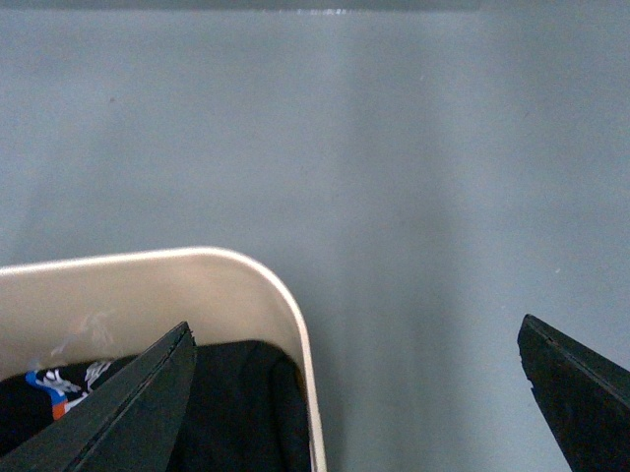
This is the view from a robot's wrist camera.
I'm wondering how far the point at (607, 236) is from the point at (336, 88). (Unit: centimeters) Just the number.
36.8
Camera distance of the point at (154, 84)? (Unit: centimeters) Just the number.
53.6
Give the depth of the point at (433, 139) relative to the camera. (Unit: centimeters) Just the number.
48.5
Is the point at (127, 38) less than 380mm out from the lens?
No
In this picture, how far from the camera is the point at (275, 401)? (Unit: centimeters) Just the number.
29.3
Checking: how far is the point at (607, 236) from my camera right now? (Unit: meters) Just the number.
0.427
